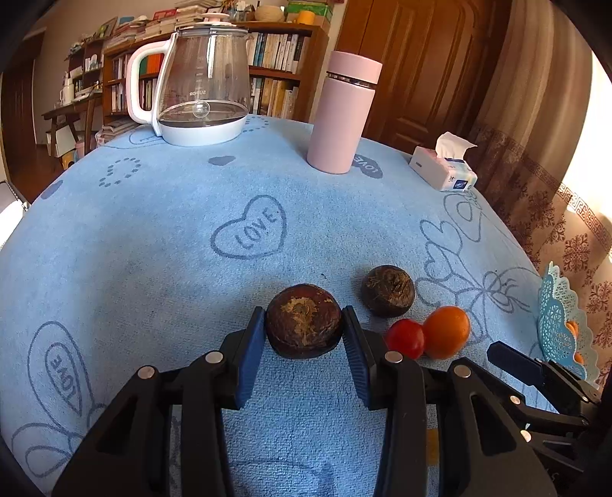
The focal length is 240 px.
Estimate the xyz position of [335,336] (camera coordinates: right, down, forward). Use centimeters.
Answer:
(1.6, 4.1, 10.8)

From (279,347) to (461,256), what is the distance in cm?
23.8

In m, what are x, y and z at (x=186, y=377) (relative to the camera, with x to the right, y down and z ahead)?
(-0.039, 0.042, 0.063)

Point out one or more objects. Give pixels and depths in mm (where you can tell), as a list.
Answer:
- patterned curtain [555,214]
- red tomato [406,338]: 125 mm
- pink flask [342,115]: 242 mm
- cloth [153,249]: 151 mm
- orange [446,332]: 121 mm
- tissue box [444,168]: 330 mm

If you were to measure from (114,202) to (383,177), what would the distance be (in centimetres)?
34.1

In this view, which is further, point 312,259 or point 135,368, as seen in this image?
point 312,259

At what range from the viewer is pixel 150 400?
5.0cm

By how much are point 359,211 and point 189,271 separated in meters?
0.18

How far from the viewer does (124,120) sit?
3.758 ft

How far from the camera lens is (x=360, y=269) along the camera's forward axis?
18.7 centimetres

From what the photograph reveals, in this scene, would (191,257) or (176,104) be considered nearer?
(191,257)

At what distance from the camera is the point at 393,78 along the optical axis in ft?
2.89

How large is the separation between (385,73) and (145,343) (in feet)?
4.35

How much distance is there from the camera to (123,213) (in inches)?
6.44

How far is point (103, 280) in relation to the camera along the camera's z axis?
4.76 inches

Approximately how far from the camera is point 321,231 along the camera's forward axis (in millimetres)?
206

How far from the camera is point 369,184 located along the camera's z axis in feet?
0.96

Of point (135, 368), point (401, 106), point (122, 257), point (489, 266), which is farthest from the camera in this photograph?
point (401, 106)
